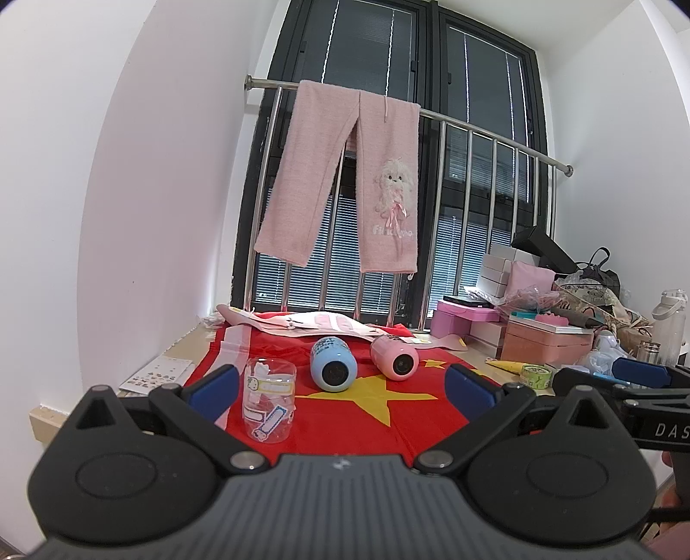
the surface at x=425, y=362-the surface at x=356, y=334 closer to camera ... the surface at x=425, y=362
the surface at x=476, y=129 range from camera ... 1157 mm
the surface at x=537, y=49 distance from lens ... 1322 mm
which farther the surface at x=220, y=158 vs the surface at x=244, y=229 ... the surface at x=244, y=229
